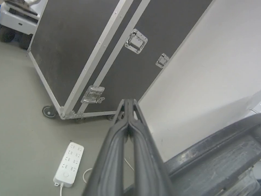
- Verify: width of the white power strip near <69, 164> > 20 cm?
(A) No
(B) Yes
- A
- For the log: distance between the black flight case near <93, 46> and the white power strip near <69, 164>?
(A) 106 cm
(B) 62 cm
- B
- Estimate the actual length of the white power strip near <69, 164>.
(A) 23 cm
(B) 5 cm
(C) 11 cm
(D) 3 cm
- A
